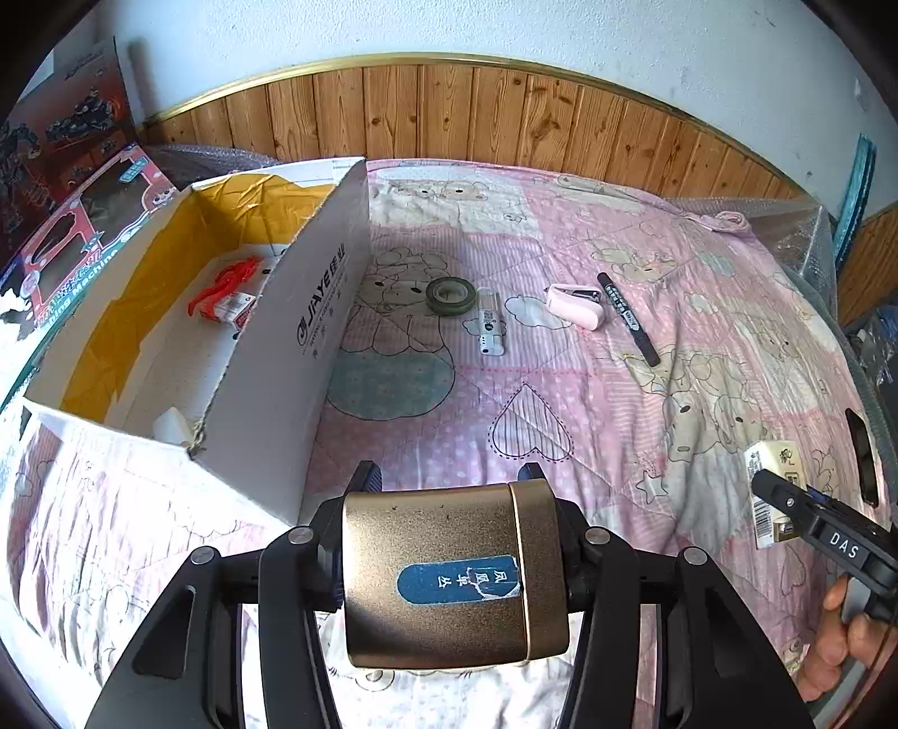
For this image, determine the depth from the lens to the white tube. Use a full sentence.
In camera coordinates, the white tube has a depth of 29.4cm.
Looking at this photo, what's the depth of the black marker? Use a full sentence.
The scene depth at the black marker is 31.7cm.
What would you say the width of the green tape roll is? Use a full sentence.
The green tape roll has a width of 4.9cm.
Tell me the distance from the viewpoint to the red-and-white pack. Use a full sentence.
The red-and-white pack is at a depth of 30.0cm.
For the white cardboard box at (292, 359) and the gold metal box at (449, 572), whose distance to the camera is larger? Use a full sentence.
Of the white cardboard box at (292, 359) and the gold metal box at (449, 572), the camera is farther from the white cardboard box.
